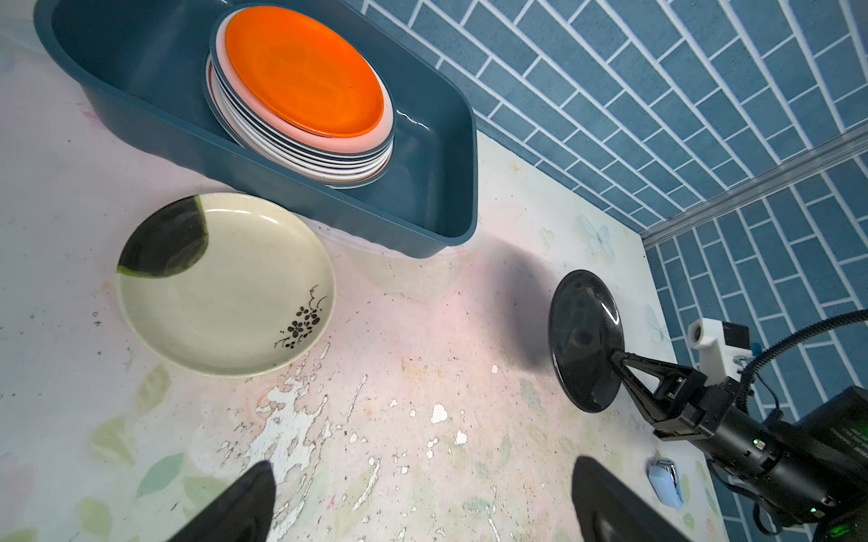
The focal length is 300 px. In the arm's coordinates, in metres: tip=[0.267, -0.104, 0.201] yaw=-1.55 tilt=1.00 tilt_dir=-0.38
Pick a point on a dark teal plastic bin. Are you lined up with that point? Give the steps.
Dark teal plastic bin: at (131, 48)
Going straight down, the gripper lands at: (291, 455)
Error right in the image ≈ -0.186 m
Error up in the image ≈ 0.308 m
Image right, in the arm's axes = (cos(yaw), sin(yaw)) = (cos(-1.55), sin(-1.55)) = (0.021, -1.000)
Image up, in the arm's axes = (-sin(yaw), cos(yaw)) = (1.000, 0.021)
Move = error right · image right + error up · image up = -0.186 · (0.021, -1.000) + 0.308 · (1.000, 0.021) = (0.304, 0.192) m
New position = tip + move = (0.267, -0.104) + (0.304, 0.192) = (0.571, 0.088) m
Distance to move = √(0.304² + 0.192²) = 0.360 m
Lined up (within 0.02 m)? 0.360 ≥ 0.02, so no
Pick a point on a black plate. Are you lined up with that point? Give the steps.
Black plate: at (586, 334)
Going straight down, the gripper lands at: (291, 455)
Error right in the image ≈ 0.296 m
Error up in the image ≈ 0.117 m
Image right, in the arm's axes = (cos(yaw), sin(yaw)) = (cos(-1.55), sin(-1.55)) = (0.021, -1.000)
Image up, in the arm's axes = (-sin(yaw), cos(yaw)) = (1.000, 0.021)
Move = error right · image right + error up · image up = 0.296 · (0.021, -1.000) + 0.117 · (1.000, 0.021) = (0.123, -0.294) m
New position = tip + move = (0.267, -0.104) + (0.123, -0.294) = (0.390, -0.398) m
Distance to move = √(0.123² + (-0.294)²) = 0.319 m
Lined up (within 0.02 m)? 0.319 ≥ 0.02, so no
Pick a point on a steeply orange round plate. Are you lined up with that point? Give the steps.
Steeply orange round plate: at (296, 64)
Going straight down, the gripper lands at: (291, 455)
Error right in the image ≈ -0.060 m
Error up in the image ≈ 0.330 m
Image right, in the arm's axes = (cos(yaw), sin(yaw)) = (cos(-1.55), sin(-1.55)) = (0.021, -1.000)
Image up, in the arm's axes = (-sin(yaw), cos(yaw)) = (1.000, 0.021)
Move = error right · image right + error up · image up = -0.060 · (0.021, -1.000) + 0.330 · (1.000, 0.021) = (0.329, 0.067) m
New position = tip + move = (0.267, -0.104) + (0.329, 0.067) = (0.596, -0.037) m
Distance to move = √(0.329² + 0.067²) = 0.336 m
Lined up (within 0.02 m)? 0.336 ≥ 0.02, so no
